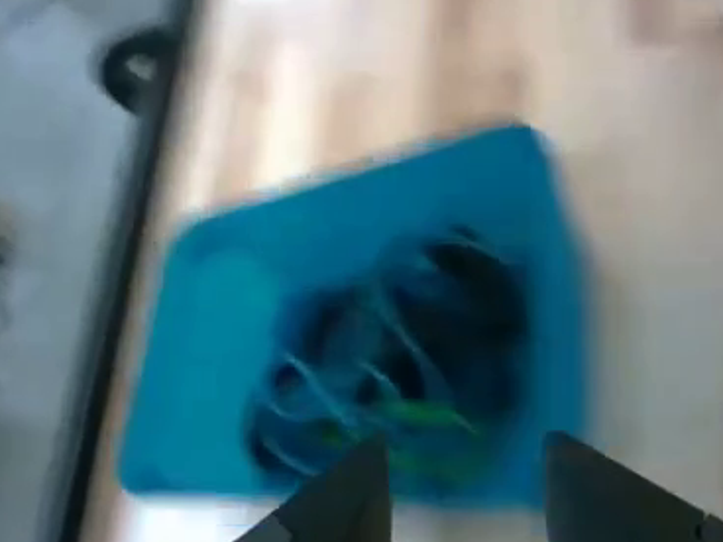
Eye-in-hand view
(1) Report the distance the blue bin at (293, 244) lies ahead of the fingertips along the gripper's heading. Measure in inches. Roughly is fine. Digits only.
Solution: 8
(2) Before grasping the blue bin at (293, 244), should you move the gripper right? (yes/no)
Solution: No.
